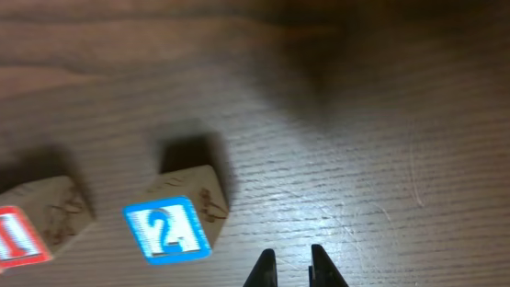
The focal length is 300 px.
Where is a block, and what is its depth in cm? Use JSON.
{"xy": [175, 214], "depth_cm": 11.7}
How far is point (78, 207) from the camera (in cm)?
15.0
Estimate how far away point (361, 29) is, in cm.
11.3
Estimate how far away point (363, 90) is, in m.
0.121
